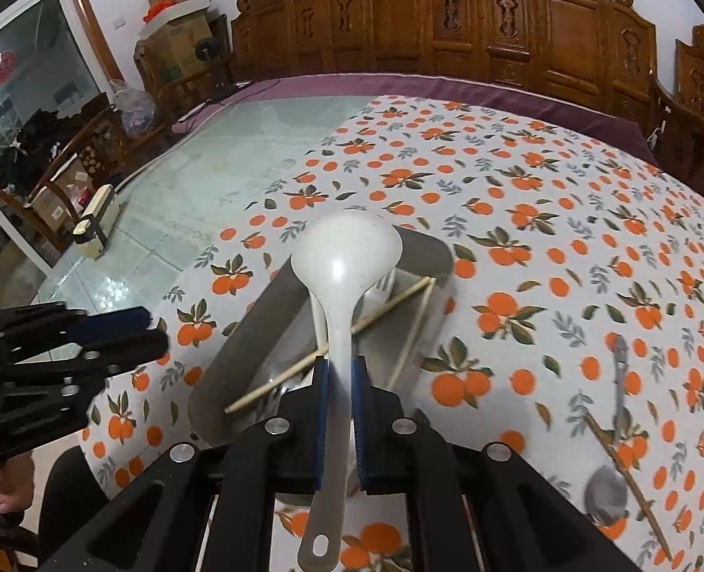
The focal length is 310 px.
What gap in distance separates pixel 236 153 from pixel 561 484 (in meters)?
0.676

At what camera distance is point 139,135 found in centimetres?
127.3

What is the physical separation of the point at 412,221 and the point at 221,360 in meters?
0.230

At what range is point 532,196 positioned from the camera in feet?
1.032

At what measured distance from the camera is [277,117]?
61.0cm

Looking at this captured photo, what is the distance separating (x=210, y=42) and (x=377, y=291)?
1773 millimetres

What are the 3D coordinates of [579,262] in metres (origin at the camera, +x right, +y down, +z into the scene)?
(0.233, -0.025, 0.248)

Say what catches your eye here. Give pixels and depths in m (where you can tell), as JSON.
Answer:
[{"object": "white ladle", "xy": [346, 259], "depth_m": 0.129}, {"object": "steel tray", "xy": [241, 339], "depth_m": 0.216}, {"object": "white tablecloth", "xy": [564, 265], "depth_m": 0.251}, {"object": "brown chopstick", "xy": [627, 477]}]

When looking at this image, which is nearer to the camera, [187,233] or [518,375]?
[518,375]

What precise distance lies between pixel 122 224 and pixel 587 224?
771mm

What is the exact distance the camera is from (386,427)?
0.268 feet

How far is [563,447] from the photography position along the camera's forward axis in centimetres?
16.1

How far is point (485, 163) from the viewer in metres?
0.365

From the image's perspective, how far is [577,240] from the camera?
264 millimetres

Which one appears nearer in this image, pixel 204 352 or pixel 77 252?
pixel 204 352

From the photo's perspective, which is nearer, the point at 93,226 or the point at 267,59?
the point at 93,226

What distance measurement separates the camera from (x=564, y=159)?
0.353 meters

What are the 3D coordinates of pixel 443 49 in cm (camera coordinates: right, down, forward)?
(36.6, -91.5, 88.7)
